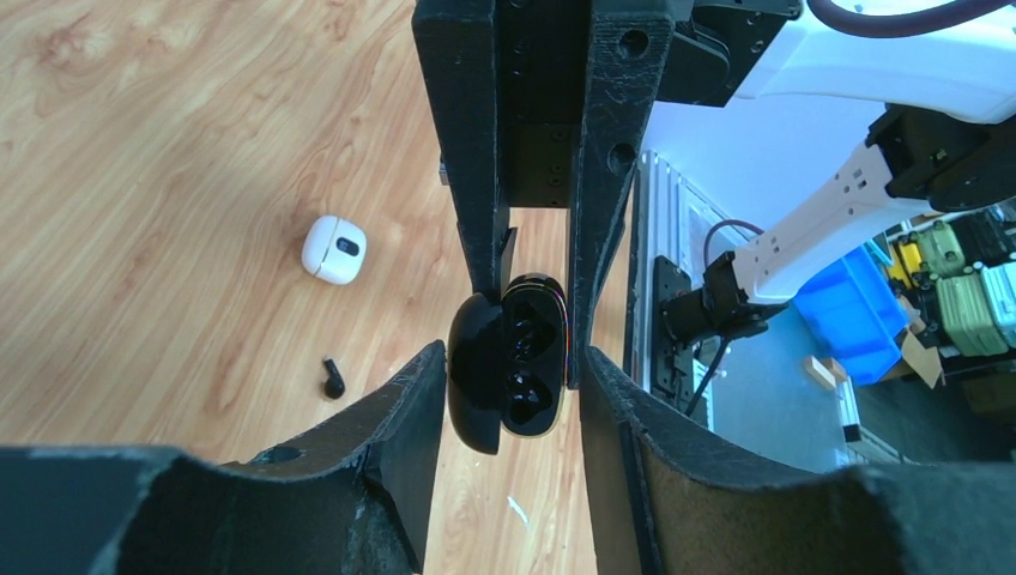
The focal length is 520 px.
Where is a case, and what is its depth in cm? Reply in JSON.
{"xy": [968, 322], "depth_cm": 319.5}
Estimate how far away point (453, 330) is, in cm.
15.9
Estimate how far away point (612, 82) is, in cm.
14.3
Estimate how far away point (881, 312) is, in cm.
94.9
